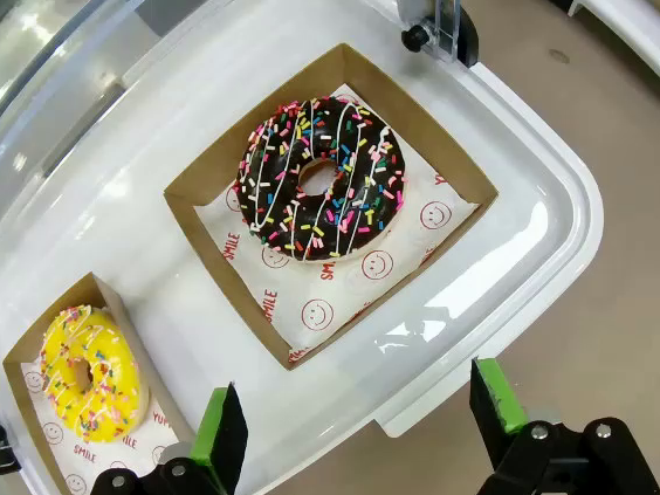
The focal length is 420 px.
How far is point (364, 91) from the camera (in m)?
0.247
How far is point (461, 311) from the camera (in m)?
0.227
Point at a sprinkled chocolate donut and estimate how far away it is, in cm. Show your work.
Position in the image: (324, 226)
Endpoints: (238, 179), (404, 179)
Apparent size = 404 − 238 = 166 px
True size ≈ 8.9 cm
Depth = focal length × true size ÷ apparent size = 420 × 8.9 ÷ 166 = 22.5 cm
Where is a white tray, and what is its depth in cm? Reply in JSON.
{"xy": [100, 218], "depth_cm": 28.3}
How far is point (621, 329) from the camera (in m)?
0.217
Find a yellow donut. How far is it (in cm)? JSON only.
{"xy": [97, 393], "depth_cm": 22.8}
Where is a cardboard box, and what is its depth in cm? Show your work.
Position in the image: (339, 66)
Endpoints: (219, 286), (429, 115)
Apparent size = √((429 − 219)² + (286 − 115)²) = 271 px
True size ≈ 15.0 cm
Depth = focal length × true size ÷ apparent size = 420 × 15.0 ÷ 271 = 23.2 cm
